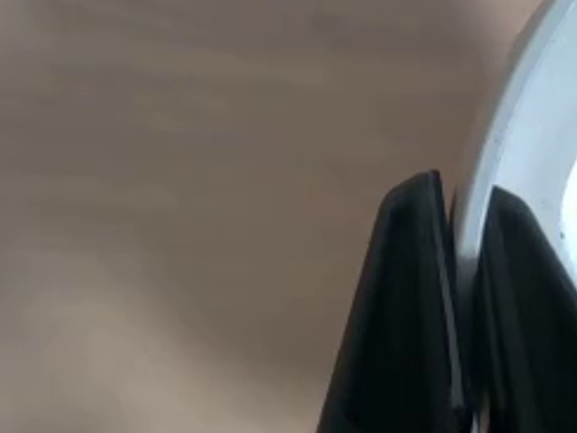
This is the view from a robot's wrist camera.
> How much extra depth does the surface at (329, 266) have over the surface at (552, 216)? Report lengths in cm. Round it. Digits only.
3
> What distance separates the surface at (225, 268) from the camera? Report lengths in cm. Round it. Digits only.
16
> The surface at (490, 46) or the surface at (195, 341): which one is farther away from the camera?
surface at (490, 46)
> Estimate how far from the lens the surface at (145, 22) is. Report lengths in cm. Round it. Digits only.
17
